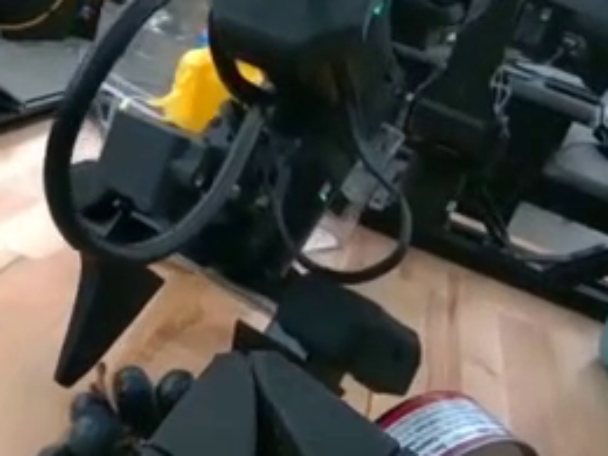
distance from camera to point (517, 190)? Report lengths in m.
1.040 m

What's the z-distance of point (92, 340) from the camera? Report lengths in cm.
35.0 cm

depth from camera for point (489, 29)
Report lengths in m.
0.655 m

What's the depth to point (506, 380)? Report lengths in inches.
21.7 in

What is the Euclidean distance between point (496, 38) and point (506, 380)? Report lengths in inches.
11.1 in

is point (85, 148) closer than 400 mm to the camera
no

